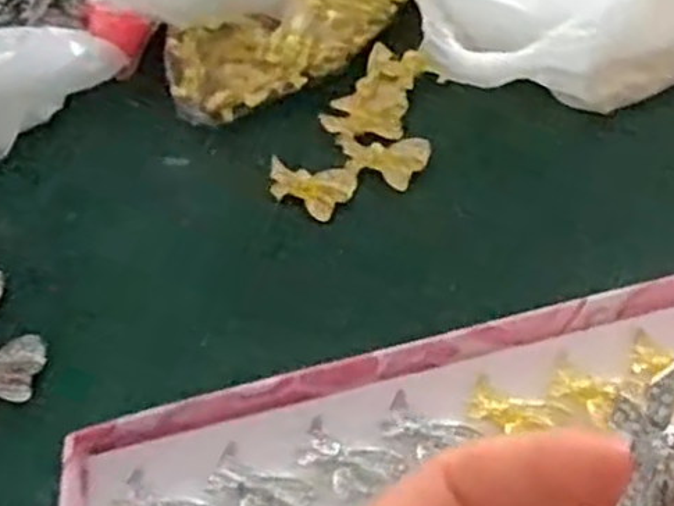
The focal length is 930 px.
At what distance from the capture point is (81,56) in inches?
14.87

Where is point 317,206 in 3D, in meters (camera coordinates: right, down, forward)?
(-0.005, -0.017, 0.354)

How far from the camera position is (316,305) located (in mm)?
357

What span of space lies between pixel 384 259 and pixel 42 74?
0.14 m

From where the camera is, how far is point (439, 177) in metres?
0.36

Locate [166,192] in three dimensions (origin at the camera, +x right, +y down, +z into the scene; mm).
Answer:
(-58, -24, 374)

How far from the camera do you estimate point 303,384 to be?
307 millimetres

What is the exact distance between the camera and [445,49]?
31.7cm

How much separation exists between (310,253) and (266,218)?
21mm

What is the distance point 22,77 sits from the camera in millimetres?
370

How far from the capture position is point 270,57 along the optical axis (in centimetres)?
37.2

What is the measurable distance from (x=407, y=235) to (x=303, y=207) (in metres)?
0.04

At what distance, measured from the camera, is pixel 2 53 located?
365 millimetres

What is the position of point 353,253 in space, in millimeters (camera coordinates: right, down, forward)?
(8, 0, 357)

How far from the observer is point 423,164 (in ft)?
1.16

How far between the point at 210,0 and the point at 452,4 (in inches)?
3.25
